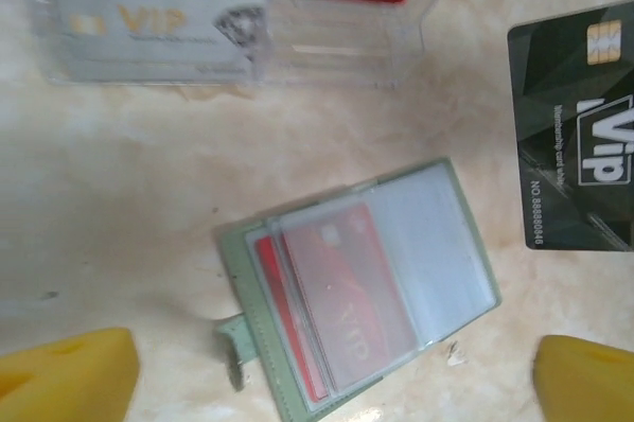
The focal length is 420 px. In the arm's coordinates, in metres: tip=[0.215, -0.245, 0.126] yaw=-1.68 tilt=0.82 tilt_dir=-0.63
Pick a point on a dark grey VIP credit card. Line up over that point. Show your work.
Dark grey VIP credit card: pixel (595, 72)
Spot straight below the gripper: (217, 323)
Error right in the picture ≈ 0.080 m
Error up in the picture ≈ 0.081 m
Picture right, in the arm's axes = (cos(yaw), sin(yaw)) = (cos(-1.68), sin(-1.68)) = (-0.109, -0.994)
Picture up, in the arm's axes = (-sin(yaw), cos(yaw)) = (0.994, -0.109)
Move = error right × picture right + error up × picture up = 0.080 × (-0.109, -0.994) + 0.081 × (0.994, -0.109) = (0.072, -0.088) m
Goal = tip + move = (0.215, -0.245) + (0.072, -0.088) = (0.287, -0.333) m
Length of the move = √(0.072² + (-0.088)²) = 0.114 m
Lined up before moving (within 0.02 m)? 0.114 ≥ 0.02, so no
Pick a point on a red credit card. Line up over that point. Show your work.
Red credit card: pixel (362, 323)
Spot straight below the gripper: (217, 323)
Error right in the picture ≈ 0.075 m
Error up in the picture ≈ -0.001 m
Picture right, in the arm's axes = (cos(yaw), sin(yaw)) = (cos(-1.68), sin(-1.68)) = (-0.109, -0.994)
Picture up, in the arm's axes = (-sin(yaw), cos(yaw)) = (0.994, -0.109)
Move = error right × picture right + error up × picture up = 0.075 × (-0.109, -0.994) + (-0.001) × (0.994, -0.109) = (-0.009, -0.074) m
Goal = tip + move = (0.215, -0.245) + (-0.009, -0.074) = (0.206, -0.319) m
Length of the move = √((-0.009)² + (-0.074)²) = 0.075 m
Lined up before moving (within 0.02 m)? 0.075 ≥ 0.02, so no
